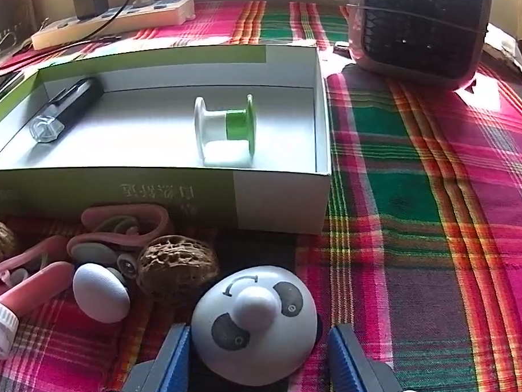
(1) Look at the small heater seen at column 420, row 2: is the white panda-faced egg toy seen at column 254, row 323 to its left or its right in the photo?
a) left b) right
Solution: a) left
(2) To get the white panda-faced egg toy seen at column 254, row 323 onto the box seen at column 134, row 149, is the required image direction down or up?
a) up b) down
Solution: a) up
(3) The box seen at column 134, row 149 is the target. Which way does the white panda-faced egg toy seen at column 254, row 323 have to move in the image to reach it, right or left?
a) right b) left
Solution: b) left
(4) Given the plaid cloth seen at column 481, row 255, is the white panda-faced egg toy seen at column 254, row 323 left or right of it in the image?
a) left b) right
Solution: a) left
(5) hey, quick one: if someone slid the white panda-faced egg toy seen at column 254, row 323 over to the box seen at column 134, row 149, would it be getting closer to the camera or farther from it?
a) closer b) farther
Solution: b) farther
